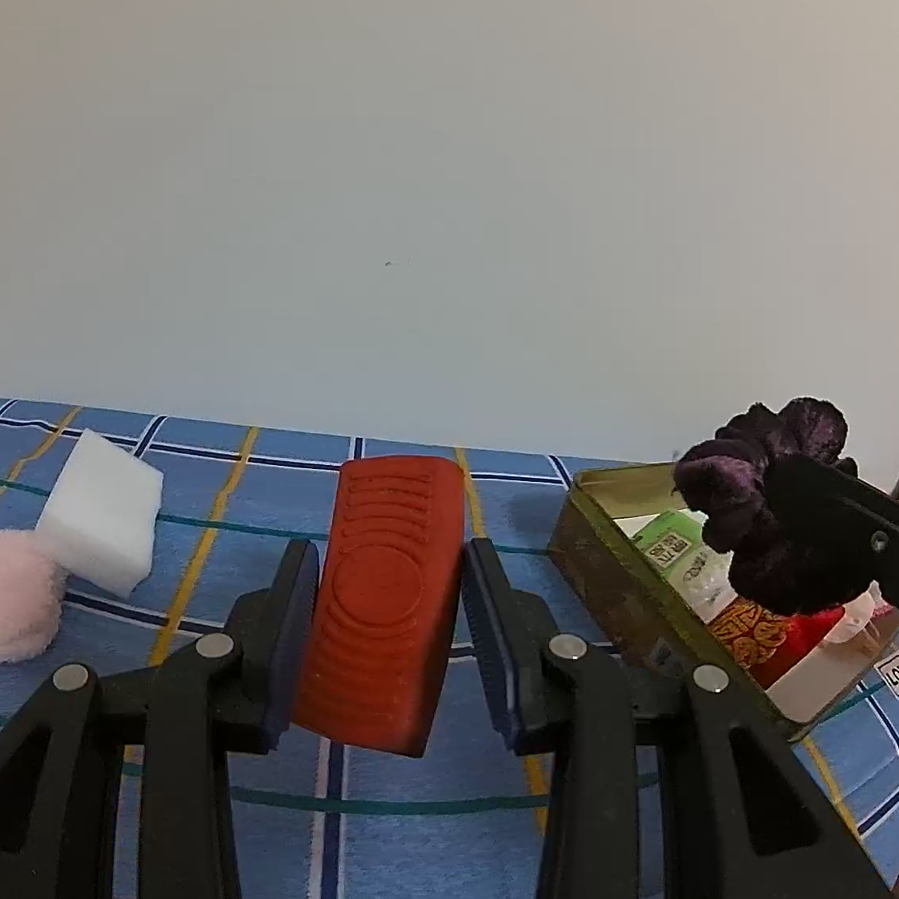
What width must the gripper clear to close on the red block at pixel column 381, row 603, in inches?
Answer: 1.3
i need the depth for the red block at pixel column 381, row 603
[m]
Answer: 0.108
